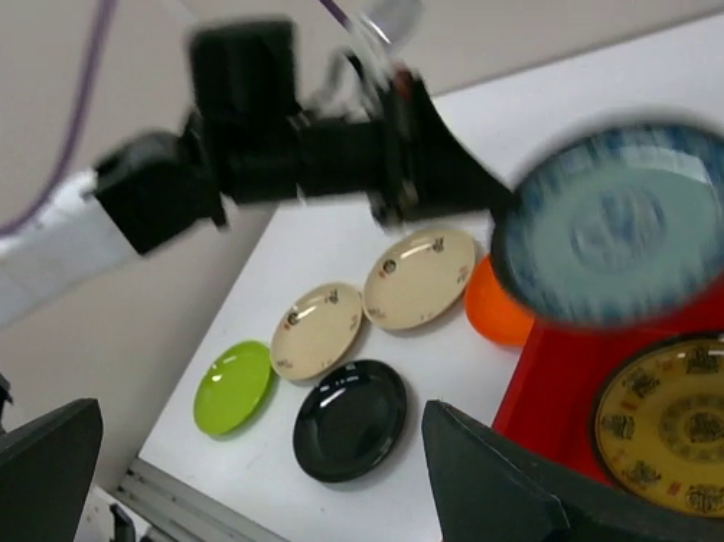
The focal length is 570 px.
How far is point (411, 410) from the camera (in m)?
0.594
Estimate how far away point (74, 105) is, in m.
0.860
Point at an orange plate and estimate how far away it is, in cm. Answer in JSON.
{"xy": [493, 314], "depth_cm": 58.0}
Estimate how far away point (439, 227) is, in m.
0.704
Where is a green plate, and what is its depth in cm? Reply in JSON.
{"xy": [234, 387], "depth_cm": 81.8}
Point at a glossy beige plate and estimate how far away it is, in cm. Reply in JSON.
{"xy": [420, 276], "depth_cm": 68.7}
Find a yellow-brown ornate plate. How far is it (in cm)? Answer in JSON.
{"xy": [661, 423], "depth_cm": 41.5}
